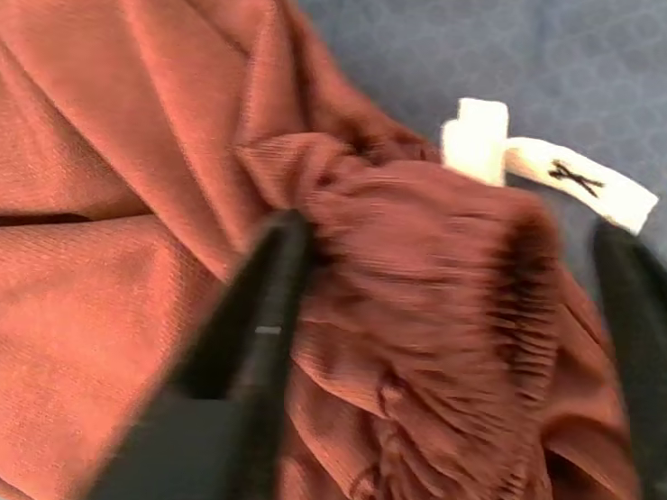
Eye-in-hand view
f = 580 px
how far away is the surface at (121, 314) from the camera in this shot
Answer in inches. Tell me briefly.
Close to 6.6 inches.
What is the depth value of the surface at (259, 204), in inches? Tell me briefly.
Roughly 5.5 inches from the viewpoint.
Estimate how far the surface at (410, 89) lies from the surface at (259, 204) in the physical scene. Answer in inches. Tell me briefly.
Somewhere around 2.4 inches.
What's the straight distance from the surface at (121, 314) over to the surface at (591, 6), in inches? Tell me briefly.
Somewhere around 6.0 inches.
What is the depth separation between the surface at (475, 165) and the surface at (410, 89), the farther of the two, in inches? Tell me briefly.
Just about 1.6 inches.
Tell me how far into the scene the surface at (341, 436) sits, measured from the camera. Answer in inches. Tell me briefly.
The camera is 5.6 inches from the surface at (341, 436).
How far is the surface at (591, 6) from where the picture was taken, in inches? Tell me briefly.
It's roughly 5.8 inches from the lens.
